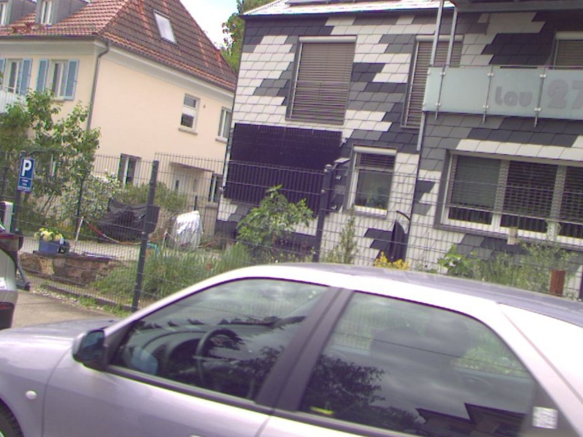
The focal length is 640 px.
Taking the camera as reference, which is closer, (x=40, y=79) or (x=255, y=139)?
(x=255, y=139)

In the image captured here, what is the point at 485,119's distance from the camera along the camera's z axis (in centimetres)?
1305

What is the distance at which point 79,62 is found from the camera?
23.1 meters

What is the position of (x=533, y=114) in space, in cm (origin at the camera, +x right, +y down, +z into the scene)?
(479, -197, 1250)

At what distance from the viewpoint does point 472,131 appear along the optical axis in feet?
43.5

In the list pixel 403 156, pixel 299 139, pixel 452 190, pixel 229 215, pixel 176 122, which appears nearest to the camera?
pixel 452 190

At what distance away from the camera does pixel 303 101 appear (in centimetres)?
1751

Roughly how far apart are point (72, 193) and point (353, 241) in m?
12.8

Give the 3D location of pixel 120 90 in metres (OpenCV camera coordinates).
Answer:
(-6.29, -4.54, 23.78)

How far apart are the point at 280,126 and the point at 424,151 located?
5.14 meters

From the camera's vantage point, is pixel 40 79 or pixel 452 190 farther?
pixel 40 79

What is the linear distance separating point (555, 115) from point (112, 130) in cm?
1637

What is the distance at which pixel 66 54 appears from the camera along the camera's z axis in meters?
23.5

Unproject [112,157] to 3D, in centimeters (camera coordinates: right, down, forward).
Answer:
(-663, -215, 2389)

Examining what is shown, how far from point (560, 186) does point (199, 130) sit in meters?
17.8

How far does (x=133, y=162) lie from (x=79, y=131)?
8.81 meters

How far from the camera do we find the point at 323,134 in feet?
55.1

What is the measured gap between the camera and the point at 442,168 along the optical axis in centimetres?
1356

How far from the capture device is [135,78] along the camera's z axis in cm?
2427

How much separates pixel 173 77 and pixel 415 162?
1343 centimetres

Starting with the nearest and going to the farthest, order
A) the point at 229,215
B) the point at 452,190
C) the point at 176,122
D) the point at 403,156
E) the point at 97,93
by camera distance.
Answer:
the point at 452,190 → the point at 403,156 → the point at 229,215 → the point at 97,93 → the point at 176,122

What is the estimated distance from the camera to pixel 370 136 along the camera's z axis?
16106 millimetres

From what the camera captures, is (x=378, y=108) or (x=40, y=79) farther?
(x=40, y=79)
